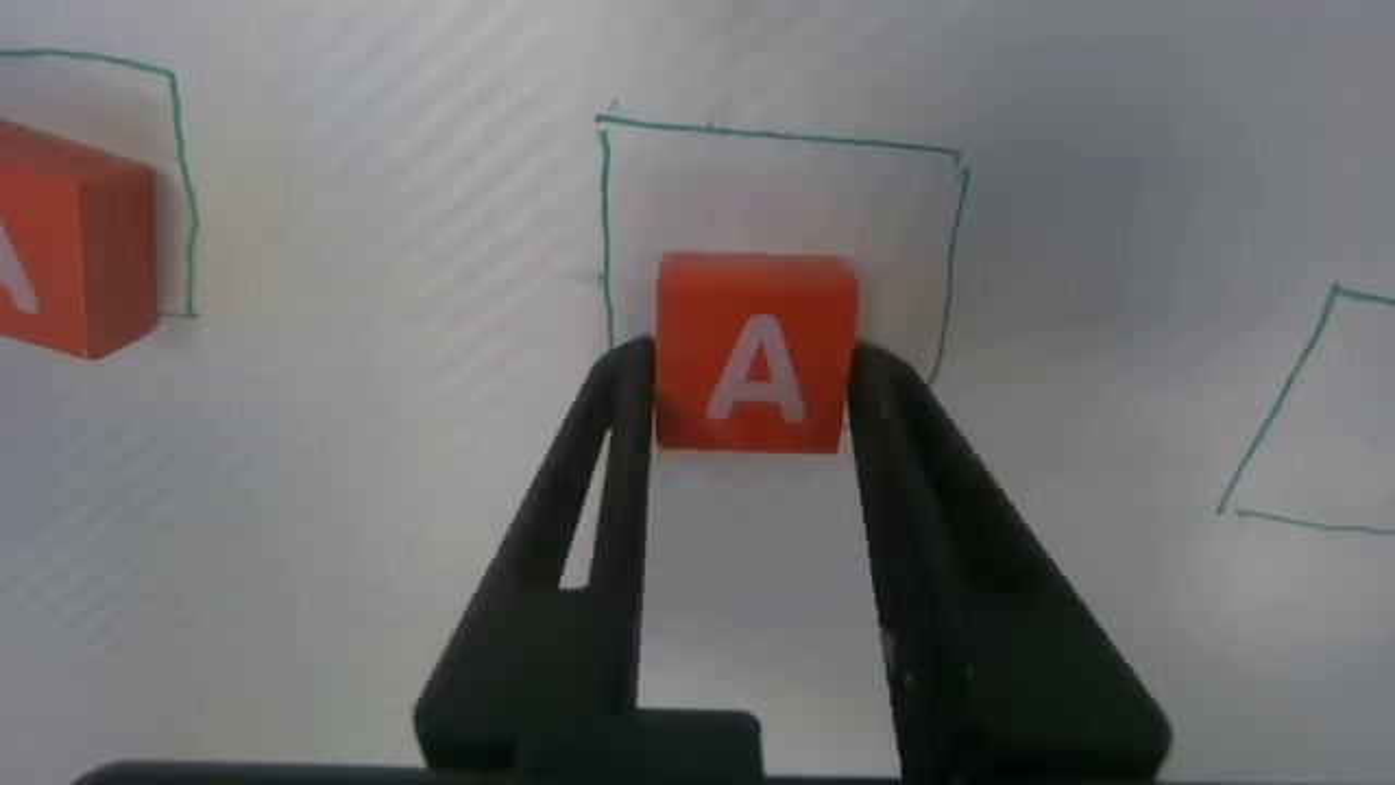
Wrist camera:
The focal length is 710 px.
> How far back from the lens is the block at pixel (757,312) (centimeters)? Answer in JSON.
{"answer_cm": 10.7}
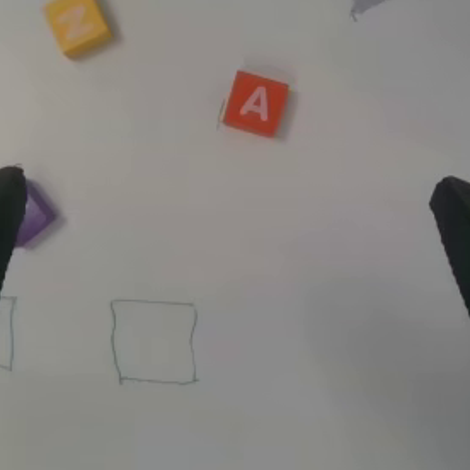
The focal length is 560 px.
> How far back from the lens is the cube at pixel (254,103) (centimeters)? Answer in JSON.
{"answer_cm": 30.6}
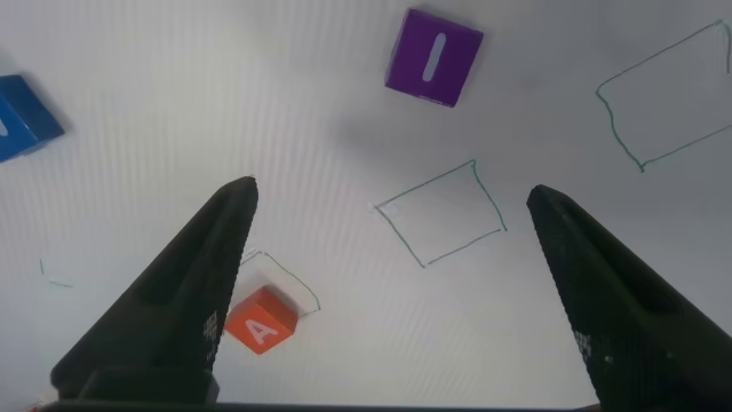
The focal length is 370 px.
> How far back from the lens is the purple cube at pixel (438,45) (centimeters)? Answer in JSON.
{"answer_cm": 13.9}
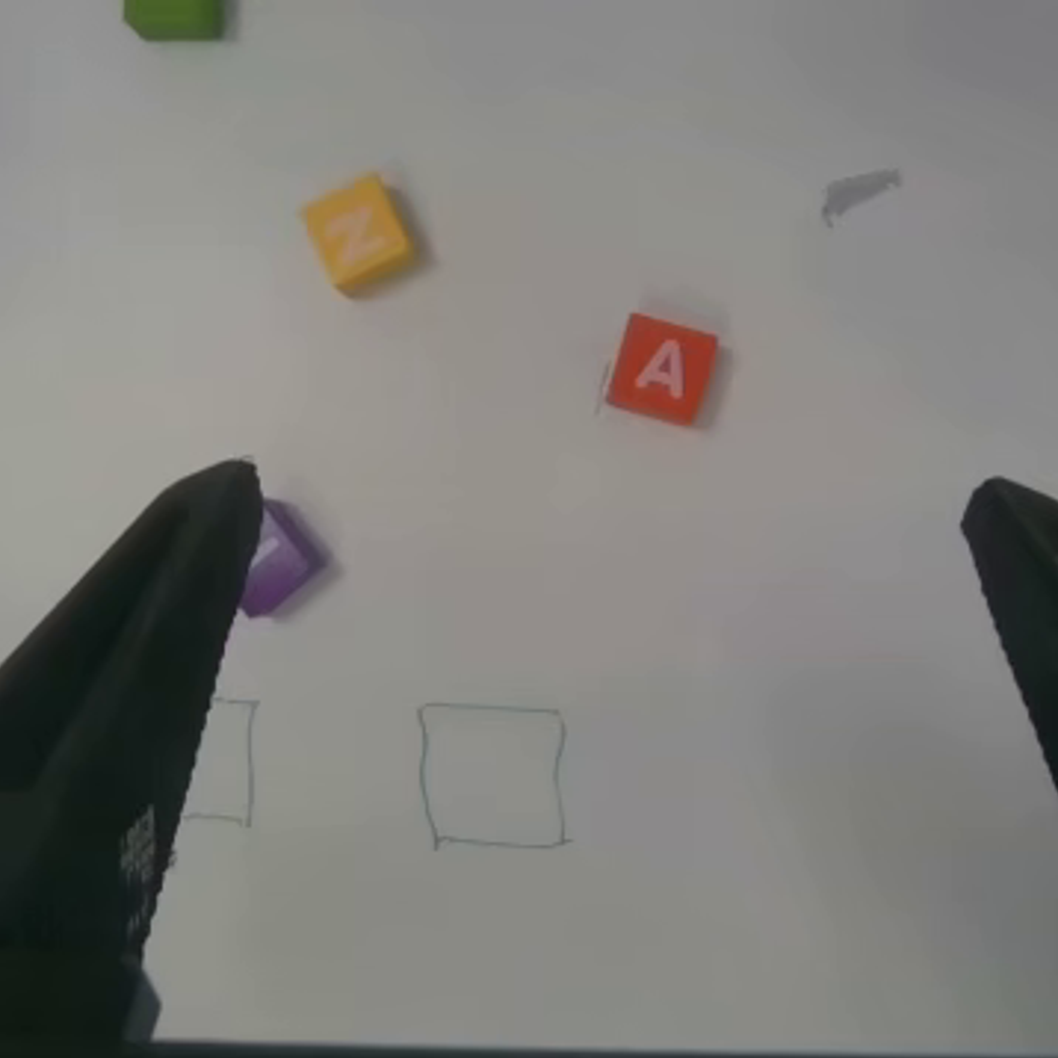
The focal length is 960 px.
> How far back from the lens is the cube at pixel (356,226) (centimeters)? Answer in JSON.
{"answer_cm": 32.0}
